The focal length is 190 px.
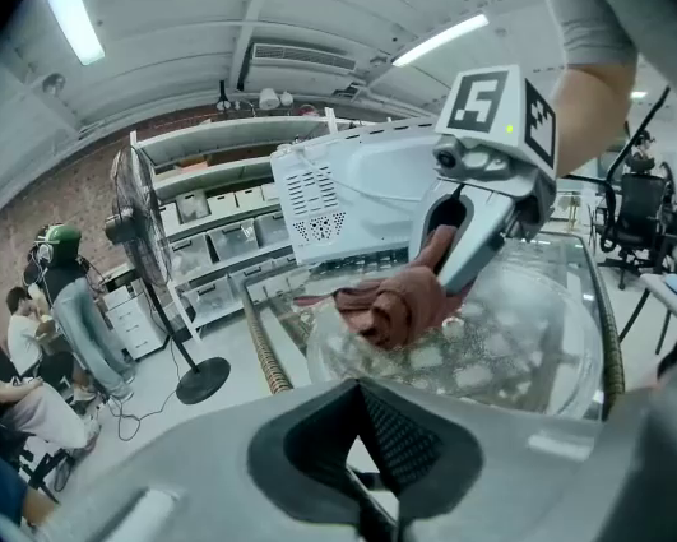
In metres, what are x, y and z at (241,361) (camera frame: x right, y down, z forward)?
(-0.703, 0.631, 1.227)

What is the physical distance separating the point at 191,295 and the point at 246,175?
4.577 feet

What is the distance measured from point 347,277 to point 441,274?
25.5cm

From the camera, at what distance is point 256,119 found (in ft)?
5.176

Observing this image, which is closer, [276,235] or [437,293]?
[437,293]

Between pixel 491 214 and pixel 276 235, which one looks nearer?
pixel 491 214

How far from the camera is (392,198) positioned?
335 mm

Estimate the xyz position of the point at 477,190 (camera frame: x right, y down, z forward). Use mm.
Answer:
(113, -69, 131)

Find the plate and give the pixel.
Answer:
(532, 337)

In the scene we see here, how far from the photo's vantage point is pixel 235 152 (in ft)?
6.713

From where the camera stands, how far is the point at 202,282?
5.303 ft

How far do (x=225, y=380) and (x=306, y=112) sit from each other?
8.677ft

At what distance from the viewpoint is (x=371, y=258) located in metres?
0.434

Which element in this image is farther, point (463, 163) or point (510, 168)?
point (463, 163)

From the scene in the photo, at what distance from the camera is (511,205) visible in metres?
0.107

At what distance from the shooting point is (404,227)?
0.356 metres

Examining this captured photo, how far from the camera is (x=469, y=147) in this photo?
0.123 m

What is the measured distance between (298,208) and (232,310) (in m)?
1.748
